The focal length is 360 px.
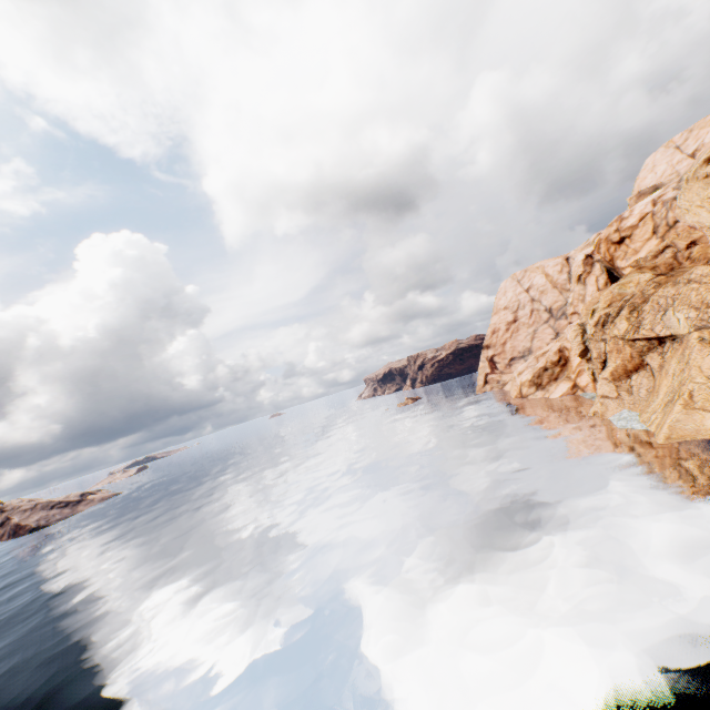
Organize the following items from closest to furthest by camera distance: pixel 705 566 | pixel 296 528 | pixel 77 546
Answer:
pixel 705 566 → pixel 296 528 → pixel 77 546

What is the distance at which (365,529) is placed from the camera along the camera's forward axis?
32.7 m

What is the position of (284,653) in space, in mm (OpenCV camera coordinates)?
(-3975, 16870, 20031)

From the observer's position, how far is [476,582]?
68.2 ft

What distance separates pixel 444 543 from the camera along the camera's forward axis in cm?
2623

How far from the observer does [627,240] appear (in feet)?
188

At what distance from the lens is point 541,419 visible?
49.6 metres

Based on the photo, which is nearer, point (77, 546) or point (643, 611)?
point (643, 611)

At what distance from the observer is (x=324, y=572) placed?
1078 inches

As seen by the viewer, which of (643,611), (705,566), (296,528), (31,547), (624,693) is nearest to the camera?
(624,693)

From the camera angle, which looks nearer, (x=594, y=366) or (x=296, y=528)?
(x=296, y=528)

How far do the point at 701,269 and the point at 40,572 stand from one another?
9595cm

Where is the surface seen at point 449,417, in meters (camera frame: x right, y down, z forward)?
(19.07, 12.60, 71.38)

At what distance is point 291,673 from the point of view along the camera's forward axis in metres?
18.5

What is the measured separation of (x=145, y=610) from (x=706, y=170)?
67361 millimetres

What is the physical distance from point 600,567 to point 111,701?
28.8 m

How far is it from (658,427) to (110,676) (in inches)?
1864

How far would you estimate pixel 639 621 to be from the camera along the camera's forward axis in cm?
1516

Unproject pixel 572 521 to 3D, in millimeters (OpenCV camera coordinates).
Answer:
(14584, 11170, 23750)

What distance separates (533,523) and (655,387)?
24.6m

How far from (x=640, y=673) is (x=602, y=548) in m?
8.14

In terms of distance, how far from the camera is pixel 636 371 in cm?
4097

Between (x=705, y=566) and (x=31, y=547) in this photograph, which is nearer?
(x=705, y=566)
